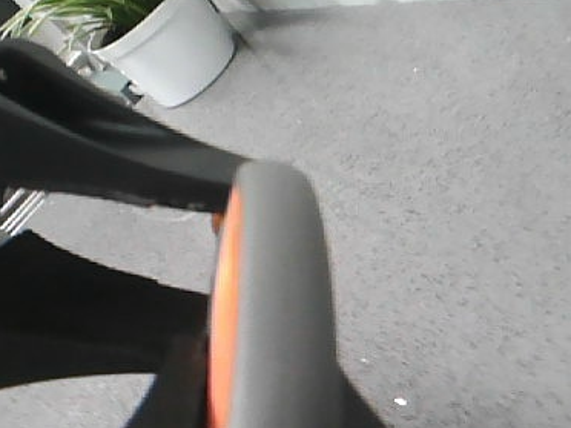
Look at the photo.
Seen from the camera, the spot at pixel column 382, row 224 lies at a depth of 0.588 m.
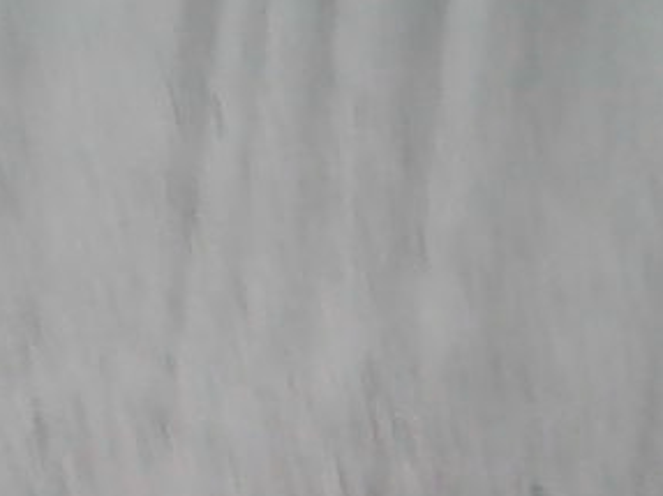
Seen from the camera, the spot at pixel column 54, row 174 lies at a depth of 0.325 m.
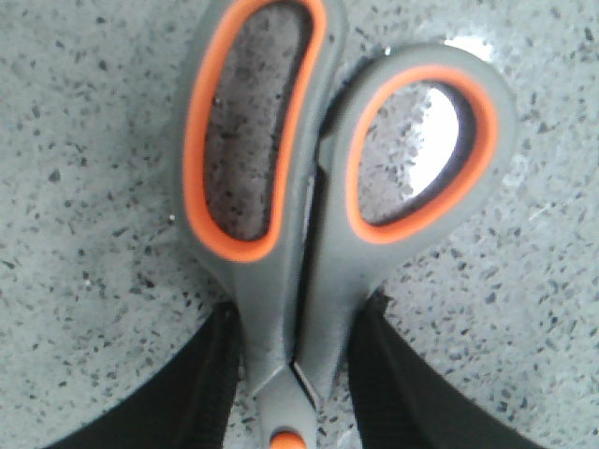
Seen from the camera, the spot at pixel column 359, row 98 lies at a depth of 0.106 m.
